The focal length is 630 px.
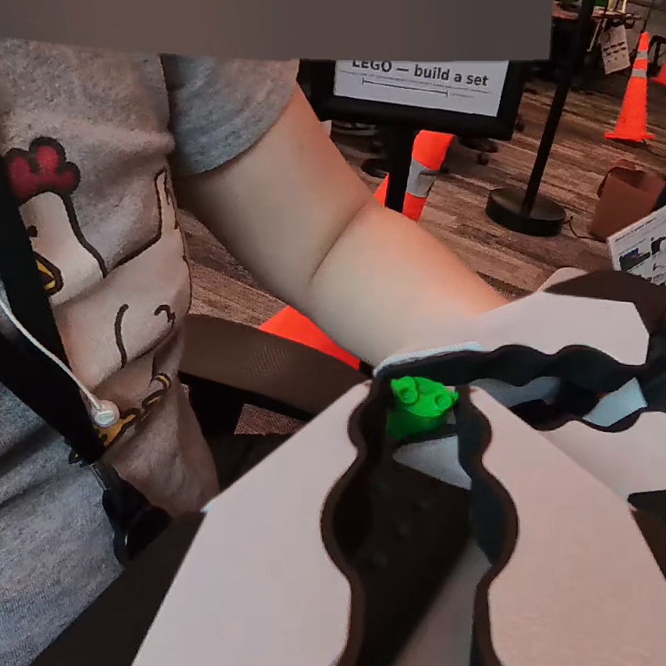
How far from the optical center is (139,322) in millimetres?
318

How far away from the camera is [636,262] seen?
1.407m

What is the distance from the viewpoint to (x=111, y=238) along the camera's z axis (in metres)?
0.305

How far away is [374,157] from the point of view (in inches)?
121.73

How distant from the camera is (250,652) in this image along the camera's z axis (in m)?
0.070
